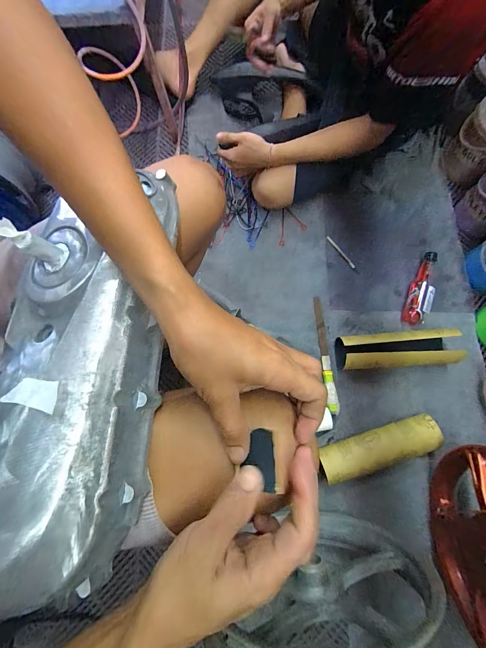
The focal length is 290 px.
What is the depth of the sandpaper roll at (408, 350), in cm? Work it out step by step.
Edges: (335, 361), (466, 352)
Real span ≈ 31.9 cm
Span in pixels = √((466 − 335)² + (361 − 352)²) = 131 px
Distance from the camera = focal length × real span / span in pixels = 290 × 31.9 / 131 = 70.6 cm
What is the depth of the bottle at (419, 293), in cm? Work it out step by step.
Edges: (432, 251), (411, 326)
Real span ≈ 20.0 cm
Span in pixels = √((432 − 411)² + (326 − 251)²) = 78 px
Distance from the camera = focal length × real span / span in pixels = 290 × 20.0 / 78 = 74.4 cm
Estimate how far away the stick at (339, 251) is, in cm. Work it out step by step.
Edges: (326, 236), (355, 269)
Real span ≈ 12.2 cm
Span in pixels = √((355 − 326)² + (269 − 236)²) = 44 px
Distance from the camera = focal length × real span / span in pixels = 290 × 12.2 / 44 = 80.4 cm
